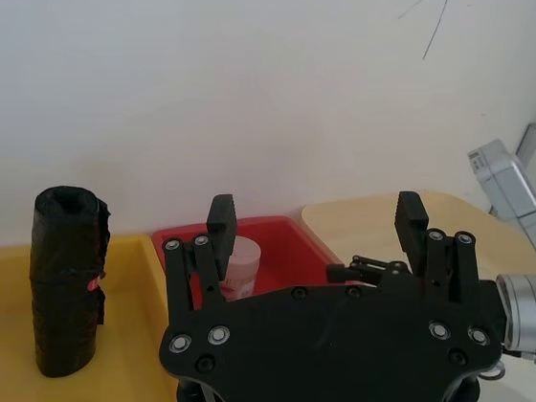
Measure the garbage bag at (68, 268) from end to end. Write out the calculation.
True size ≈ 15.9 cm
Edges: (61, 375), (74, 187)
Apparent size = sqrt((74 - 61)^2 + (375 - 187)^2) = 188 px
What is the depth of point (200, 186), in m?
0.42
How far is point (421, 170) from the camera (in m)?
0.70
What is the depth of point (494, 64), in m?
0.69
